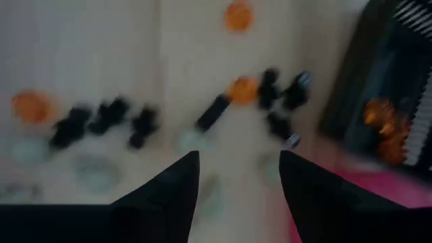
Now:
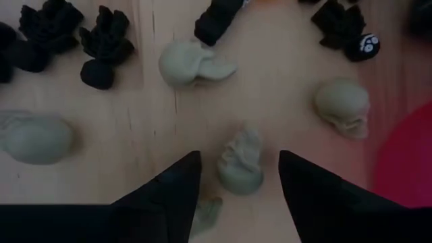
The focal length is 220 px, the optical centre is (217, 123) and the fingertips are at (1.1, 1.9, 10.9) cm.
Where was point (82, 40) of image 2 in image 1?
[131, 124]
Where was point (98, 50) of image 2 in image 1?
[139, 128]
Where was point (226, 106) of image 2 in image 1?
[208, 166]
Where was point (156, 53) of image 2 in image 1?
[171, 131]
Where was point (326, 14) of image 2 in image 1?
[272, 117]
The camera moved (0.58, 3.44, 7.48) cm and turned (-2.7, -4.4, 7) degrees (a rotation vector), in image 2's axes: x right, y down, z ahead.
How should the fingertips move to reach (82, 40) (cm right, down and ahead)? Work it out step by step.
In image 1: (131, 124)
Lens distortion: small
Corrected for the turn = (131, 124) rotated by (2.7, 4.4, -7) degrees = (150, 123)
Parallax in y = 123 - 40 = 83 px
Pixels from centre = 123 - 123 = 0 px
Depth = (focal length × move down - pixels from centre × move ahead) / parallax = (220 × 3.44 - 0 × 7.48) / 83 = (756.8 - 0) / 83 = 756.8 / 83 = 9.1 cm
Right of the camera = (x - centre x) × depth / focal length = (82 - 217) × 9.1 / 220 = -5.6 cm
Down from the camera = (y - centre y) × depth / focal length = (40 - 123) × 9.1 / 220 = -3.4 cm
Offset = (right, down, depth) - fingertips = (-5.6, -3.4, 9.1) - (1.1, 1.9, 10.9) = (-6.7, -5.3, -1.8) cm
If I closed now, would that point be between the fingertips? no
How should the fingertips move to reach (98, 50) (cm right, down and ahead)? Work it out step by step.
In image 1: (139, 128)
Lens distortion: small
Corrected for the turn = (139, 128) rotated by (2.7, 4.4, -7) degrees = (158, 126)
Parallax in y = 126 - 50 = 76 px
Pixels from centre = 126 - 123 = 3 px
Depth = (focal length × move down - pixels from centre × move ahead) / parallax = (220 × 3.44 - 3 × 7.48) / 76 = (756.8 - 22.44) / 76 = 734.36 / 76 = 9.7 cm
Right of the camera = (x - centre x) × depth / focal length = (98 - 217) × 9.7 / 220 = -5.2 cm
Down from the camera = (y - centre y) × depth / focal length = (50 - 123) × 9.7 / 220 = -3.2 cm
Offset = (right, down, depth) - fingertips = (-5.2, -3.2, 9.7) - (1.1, 1.9, 10.9) = (-6.3, -5.1, -1.2) cm
If I closed now, would that point be between the fingertips? no
